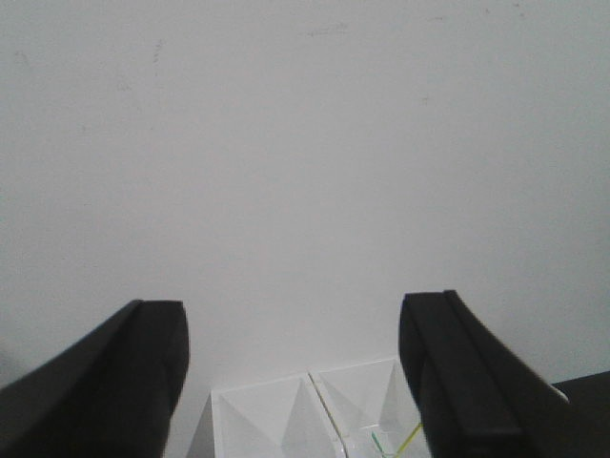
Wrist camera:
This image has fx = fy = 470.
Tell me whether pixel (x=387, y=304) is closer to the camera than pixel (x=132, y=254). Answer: no
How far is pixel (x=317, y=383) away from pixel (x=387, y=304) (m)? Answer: 0.170 meters
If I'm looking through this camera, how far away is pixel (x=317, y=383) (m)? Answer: 0.717 meters
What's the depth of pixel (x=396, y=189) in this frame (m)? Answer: 0.753 meters
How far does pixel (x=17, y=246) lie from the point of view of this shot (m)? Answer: 0.639 meters
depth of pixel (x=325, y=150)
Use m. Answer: 0.718 meters
